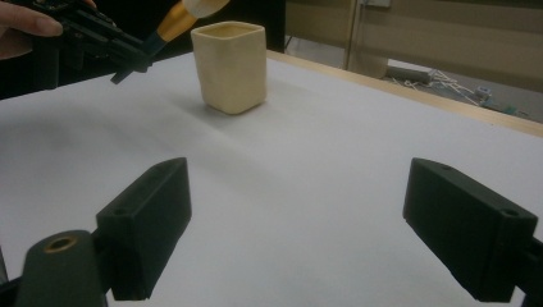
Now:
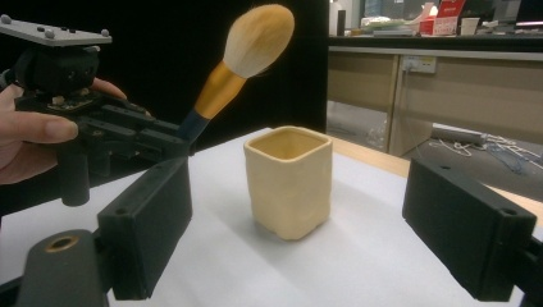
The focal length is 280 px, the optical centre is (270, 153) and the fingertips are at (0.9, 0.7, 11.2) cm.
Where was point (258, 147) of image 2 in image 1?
[203, 33]
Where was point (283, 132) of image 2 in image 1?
[226, 26]
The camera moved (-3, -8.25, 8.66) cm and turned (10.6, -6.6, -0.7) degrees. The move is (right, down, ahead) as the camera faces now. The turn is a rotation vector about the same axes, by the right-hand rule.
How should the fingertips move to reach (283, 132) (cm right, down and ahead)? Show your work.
In image 1: (226, 26)
Lens distortion: small
Corrected for the turn = (226, 26) rotated by (-10.6, 6.6, 0.7) degrees = (262, 85)
Shift in y = 85 - 132 = -47 px
Pixels from centre = 85 - 153 = -68 px
Depth = (focal length · move down - pixels from centre · move ahead) / shift = (280 · (-8.25) - (-68) · 8.66) / (-47) = (-2310 - (-588.88)) / (-47) = -1721.12 / (-47) = 36.6 cm
Right of the camera = (x - centre x) · depth / focal length = (283 - 270) · 36.6 / 280 = 1.7 cm
Down from the camera = (y - centre y) · depth / focal length = (132 - 153) · 36.6 / 280 = -2.7 cm
From the fingertips = (right, down, depth) - fingertips = (1.7, -2.7, 36.6) - (0.9, 0.7, 11.2) = (0.8, -3.4, 25.4) cm
Between the fingers? no
